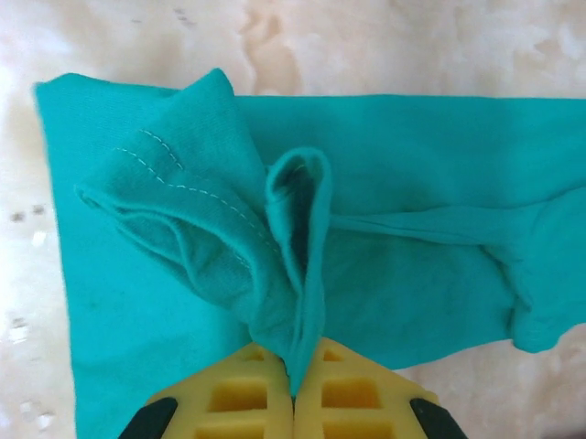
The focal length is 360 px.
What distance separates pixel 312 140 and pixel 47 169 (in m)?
0.124

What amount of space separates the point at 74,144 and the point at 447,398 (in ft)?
0.903

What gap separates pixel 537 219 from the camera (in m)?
0.232

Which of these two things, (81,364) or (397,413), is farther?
(81,364)

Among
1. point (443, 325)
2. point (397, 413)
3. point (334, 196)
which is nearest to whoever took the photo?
point (397, 413)

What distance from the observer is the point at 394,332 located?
0.210 metres

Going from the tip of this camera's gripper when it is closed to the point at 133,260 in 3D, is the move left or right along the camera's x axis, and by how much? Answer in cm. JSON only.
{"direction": "left", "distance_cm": 6.5}

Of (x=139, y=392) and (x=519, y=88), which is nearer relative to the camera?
(x=139, y=392)

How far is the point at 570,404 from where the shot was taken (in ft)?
0.972

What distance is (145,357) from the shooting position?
0.478ft

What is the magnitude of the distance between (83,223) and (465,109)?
0.694ft

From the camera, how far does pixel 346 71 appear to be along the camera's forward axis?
19.3 centimetres

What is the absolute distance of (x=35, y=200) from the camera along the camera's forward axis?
0.159m

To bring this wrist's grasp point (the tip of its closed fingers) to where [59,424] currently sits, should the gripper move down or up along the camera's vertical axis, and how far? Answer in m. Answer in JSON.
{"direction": "down", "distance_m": 0.065}

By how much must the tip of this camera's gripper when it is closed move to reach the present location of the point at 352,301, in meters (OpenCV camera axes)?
(0.033, 0.008, 0.109)

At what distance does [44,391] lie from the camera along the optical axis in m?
0.172

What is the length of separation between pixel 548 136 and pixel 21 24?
0.295 meters

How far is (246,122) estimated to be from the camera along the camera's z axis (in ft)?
0.575

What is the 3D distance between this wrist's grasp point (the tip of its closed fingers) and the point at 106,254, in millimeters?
97

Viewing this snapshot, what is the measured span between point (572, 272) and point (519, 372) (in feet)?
0.288

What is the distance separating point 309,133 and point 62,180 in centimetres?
11.5

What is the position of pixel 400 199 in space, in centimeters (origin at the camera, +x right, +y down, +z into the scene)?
(6.1, -1.3, 20.3)

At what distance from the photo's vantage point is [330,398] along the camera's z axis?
0.234 feet

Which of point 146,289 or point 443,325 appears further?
point 443,325

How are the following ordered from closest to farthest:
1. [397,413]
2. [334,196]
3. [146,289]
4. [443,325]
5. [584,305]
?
[397,413]
[146,289]
[334,196]
[443,325]
[584,305]

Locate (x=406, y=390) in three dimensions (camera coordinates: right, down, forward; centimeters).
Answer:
(2.1, 3.1, 6.6)

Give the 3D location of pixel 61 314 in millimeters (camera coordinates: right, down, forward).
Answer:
(-110, 43, 169)
